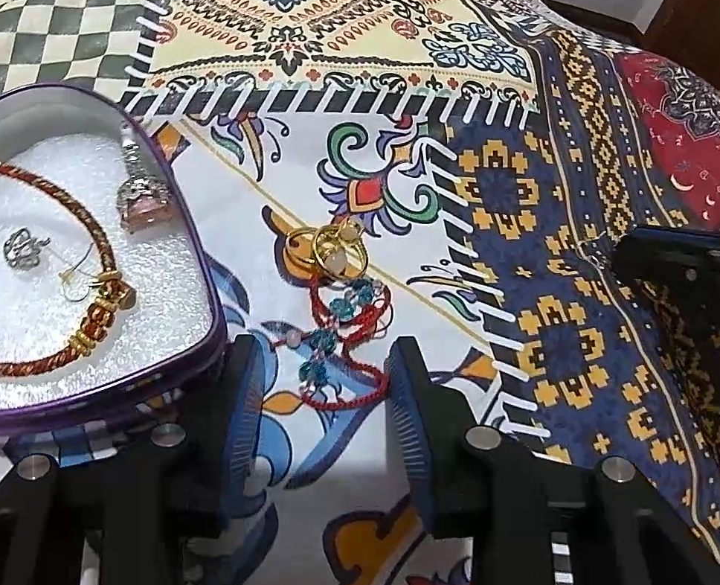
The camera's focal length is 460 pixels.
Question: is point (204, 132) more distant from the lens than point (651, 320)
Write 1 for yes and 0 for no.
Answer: 0

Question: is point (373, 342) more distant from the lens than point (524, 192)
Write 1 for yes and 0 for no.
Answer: 0

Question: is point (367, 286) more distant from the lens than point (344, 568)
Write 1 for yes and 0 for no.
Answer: 1

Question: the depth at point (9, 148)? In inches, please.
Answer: The camera is 3.8 inches from point (9, 148).

